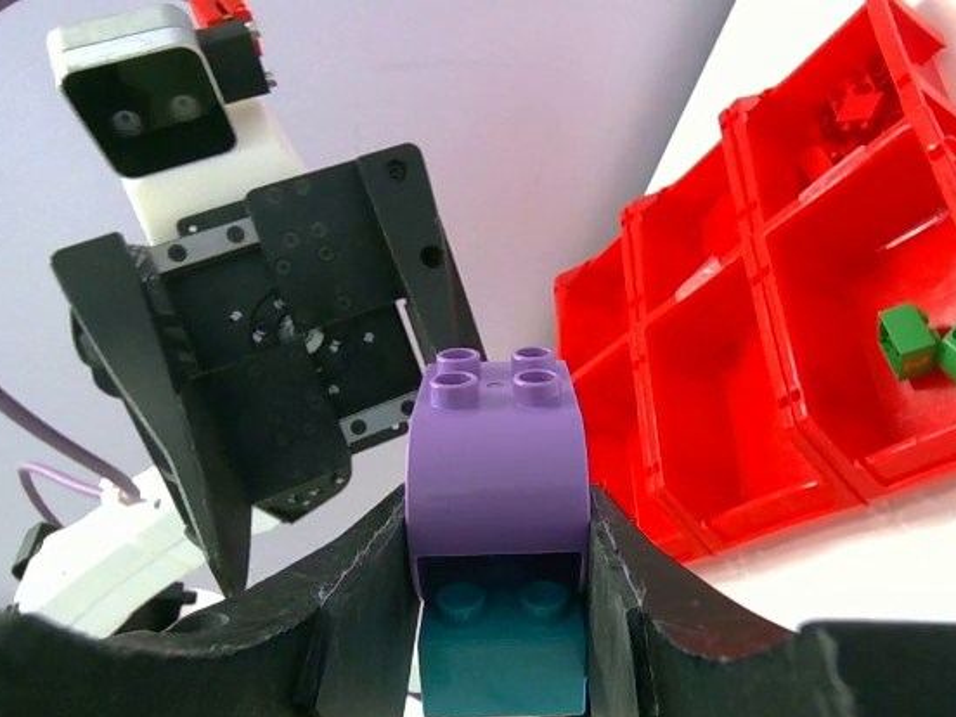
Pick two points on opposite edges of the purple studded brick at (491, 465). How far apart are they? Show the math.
Physical size ~ 3.2 cm
Opposite edges: (407, 471), (586, 459)
Size in pixels = sqrt((586 - 407)**2 + (471 - 459)**2) = 179 px
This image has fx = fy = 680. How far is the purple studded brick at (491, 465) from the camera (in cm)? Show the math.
Depth = focal length * physical size / size in pixels = 680 * 3.2 / 179 = 12.2 cm
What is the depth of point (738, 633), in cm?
7.1
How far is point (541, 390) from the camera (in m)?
0.129
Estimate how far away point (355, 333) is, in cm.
24.0
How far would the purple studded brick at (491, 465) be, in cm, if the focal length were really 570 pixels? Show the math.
Depth = focal length * physical size / size in pixels = 570 * 3.2 / 179 = 10.2 cm
